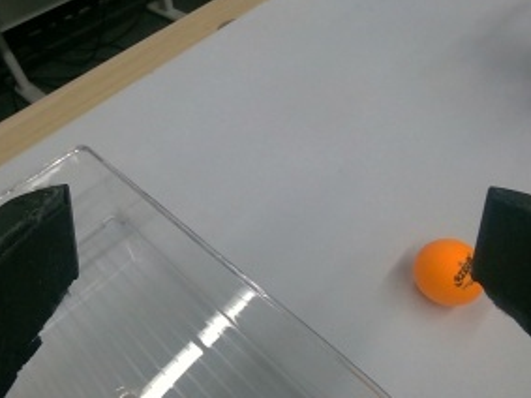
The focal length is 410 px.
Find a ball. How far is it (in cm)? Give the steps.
Location: (449, 273)
Edge pixels: (437, 239), (452, 307)
Span in pixels = √((452 - 437)² + (307 - 239)²) = 70 px
Actual span ≈ 4.0 cm
Distance from the camera = focal length × actual span / span in pixels = 410 × 4.0 / 70 = 23.4 cm
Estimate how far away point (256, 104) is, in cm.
41.0
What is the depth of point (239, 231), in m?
0.31
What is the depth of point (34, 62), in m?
1.86
